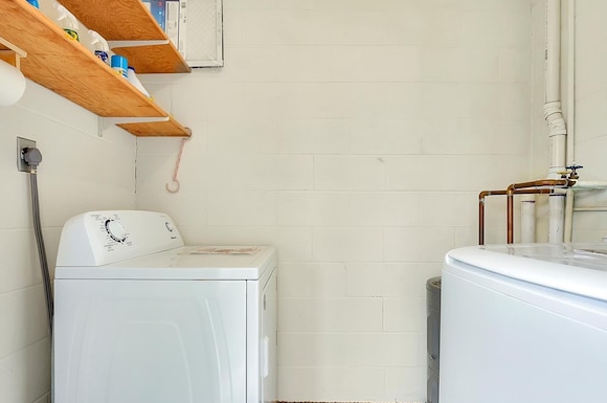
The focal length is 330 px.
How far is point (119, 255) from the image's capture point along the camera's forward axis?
42.6 inches

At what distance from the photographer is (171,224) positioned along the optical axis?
5.12 ft

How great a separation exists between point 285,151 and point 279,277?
66 cm

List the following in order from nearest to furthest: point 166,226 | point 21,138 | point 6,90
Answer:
1. point 6,90
2. point 21,138
3. point 166,226

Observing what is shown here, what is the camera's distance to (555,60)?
63.0 inches

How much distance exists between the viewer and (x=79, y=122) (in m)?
1.29

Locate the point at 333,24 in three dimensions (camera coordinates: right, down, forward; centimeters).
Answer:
(15, -91, 172)

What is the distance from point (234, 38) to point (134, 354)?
59.4 inches

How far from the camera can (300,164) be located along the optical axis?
171cm

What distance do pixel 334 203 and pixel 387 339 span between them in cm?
75

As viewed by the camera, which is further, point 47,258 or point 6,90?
point 47,258

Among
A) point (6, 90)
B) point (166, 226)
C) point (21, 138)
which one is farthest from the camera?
point (166, 226)

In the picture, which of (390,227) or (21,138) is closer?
(21,138)

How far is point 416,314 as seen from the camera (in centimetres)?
171

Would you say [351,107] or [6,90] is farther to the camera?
[351,107]

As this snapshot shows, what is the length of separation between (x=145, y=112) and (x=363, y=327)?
1.45 metres

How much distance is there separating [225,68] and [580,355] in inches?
68.2

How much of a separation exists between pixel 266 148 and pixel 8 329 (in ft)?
3.97

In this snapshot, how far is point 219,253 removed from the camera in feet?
4.30

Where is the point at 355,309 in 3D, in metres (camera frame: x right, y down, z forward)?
(0.27, 0.56, 1.71)

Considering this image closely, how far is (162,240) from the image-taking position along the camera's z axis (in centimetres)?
141

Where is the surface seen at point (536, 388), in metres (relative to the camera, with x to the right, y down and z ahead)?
(0.43, 0.35, 0.62)

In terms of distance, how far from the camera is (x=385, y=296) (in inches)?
67.4
